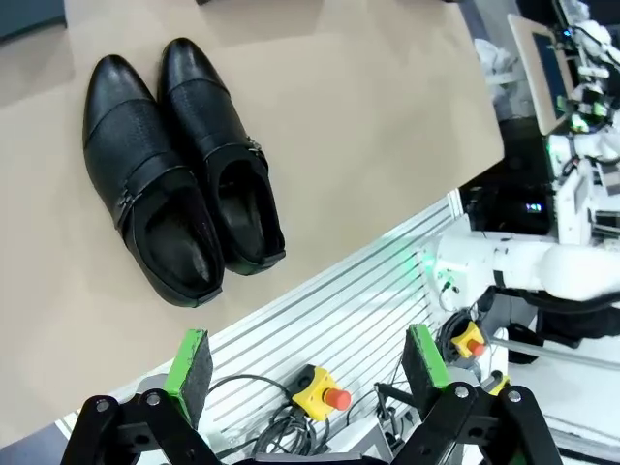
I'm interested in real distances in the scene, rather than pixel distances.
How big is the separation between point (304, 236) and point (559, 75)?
7.129 ft

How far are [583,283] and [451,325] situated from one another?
43.4 centimetres

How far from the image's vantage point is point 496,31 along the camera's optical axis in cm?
269.5

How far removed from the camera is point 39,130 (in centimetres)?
27.4

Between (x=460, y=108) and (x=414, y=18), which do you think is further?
(x=460, y=108)

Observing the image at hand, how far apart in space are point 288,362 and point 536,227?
84.18 inches

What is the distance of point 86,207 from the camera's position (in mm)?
311

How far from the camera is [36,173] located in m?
0.28

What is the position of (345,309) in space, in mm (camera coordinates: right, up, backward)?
(72, -144, -694)

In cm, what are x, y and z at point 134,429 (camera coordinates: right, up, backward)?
(-5.3, -5.8, -8.6)

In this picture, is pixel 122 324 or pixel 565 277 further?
pixel 565 277

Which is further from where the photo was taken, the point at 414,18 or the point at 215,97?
the point at 414,18

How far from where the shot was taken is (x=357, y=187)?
20.31 inches

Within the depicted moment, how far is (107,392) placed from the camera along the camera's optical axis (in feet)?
1.06

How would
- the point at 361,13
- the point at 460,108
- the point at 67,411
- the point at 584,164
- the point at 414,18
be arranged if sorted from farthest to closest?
the point at 584,164 > the point at 460,108 > the point at 414,18 > the point at 361,13 > the point at 67,411

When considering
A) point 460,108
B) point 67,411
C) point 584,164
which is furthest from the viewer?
point 584,164

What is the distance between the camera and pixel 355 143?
0.51 m

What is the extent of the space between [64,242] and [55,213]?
0.03 metres

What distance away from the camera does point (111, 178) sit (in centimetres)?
28.2

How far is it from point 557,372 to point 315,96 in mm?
2871

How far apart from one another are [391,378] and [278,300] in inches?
15.19

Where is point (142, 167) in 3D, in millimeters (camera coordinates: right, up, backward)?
(-142, 60, -272)

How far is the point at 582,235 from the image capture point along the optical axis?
69.83 inches
